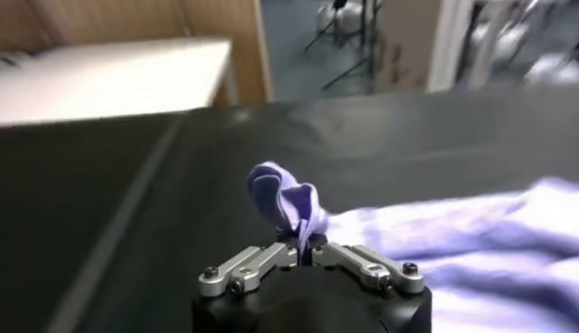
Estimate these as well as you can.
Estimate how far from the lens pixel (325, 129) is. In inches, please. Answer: 19.8 in.
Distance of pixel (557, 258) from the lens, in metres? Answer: 0.271 m.
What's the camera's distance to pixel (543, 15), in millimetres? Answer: 3253 mm.
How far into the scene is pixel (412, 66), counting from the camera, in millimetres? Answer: 1421 mm.
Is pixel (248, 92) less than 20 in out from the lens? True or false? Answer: False.
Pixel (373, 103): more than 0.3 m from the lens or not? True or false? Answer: True.
